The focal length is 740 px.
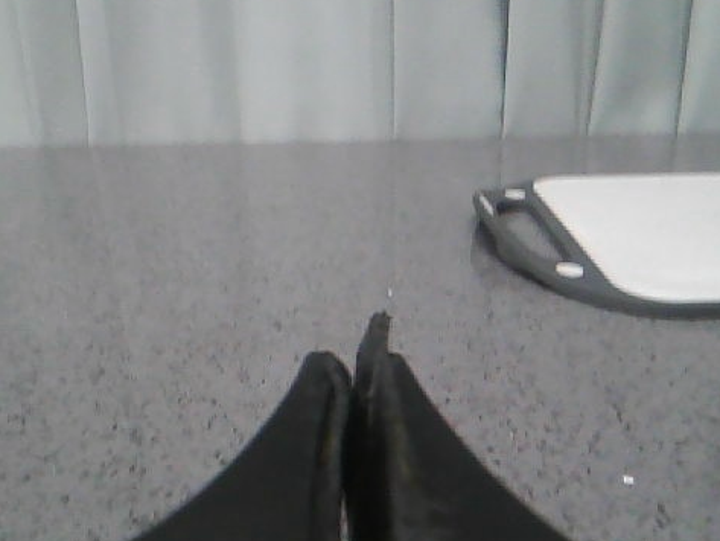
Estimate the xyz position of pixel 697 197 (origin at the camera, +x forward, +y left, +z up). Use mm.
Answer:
(555, -251, 55)

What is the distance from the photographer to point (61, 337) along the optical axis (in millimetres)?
377

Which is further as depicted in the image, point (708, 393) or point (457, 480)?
point (708, 393)

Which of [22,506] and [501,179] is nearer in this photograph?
[22,506]

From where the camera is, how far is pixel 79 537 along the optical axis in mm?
248

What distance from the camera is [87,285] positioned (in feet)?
1.43

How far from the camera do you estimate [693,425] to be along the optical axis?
0.976 feet

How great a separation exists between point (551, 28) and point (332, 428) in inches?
28.46

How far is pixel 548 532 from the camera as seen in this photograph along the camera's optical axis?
7.3 cm

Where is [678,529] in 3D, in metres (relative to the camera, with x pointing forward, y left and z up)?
(0.246, -0.102, -0.083)

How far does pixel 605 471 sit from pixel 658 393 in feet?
0.21

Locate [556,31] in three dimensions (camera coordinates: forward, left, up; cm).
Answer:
(74.5, -19.8, 24.1)

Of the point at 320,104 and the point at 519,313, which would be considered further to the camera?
the point at 320,104

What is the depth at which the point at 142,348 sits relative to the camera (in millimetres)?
365

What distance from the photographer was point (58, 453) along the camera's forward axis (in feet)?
0.95

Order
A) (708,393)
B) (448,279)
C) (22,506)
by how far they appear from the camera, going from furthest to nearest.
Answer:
(448,279) → (708,393) → (22,506)

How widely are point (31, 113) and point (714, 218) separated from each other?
2.077 feet

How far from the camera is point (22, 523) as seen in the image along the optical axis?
25.5cm

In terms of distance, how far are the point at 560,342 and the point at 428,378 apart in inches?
2.90

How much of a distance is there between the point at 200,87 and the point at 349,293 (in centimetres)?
41.5

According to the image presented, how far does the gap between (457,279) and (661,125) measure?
47.2cm

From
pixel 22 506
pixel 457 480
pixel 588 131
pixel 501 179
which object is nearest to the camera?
pixel 457 480

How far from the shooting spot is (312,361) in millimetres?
118
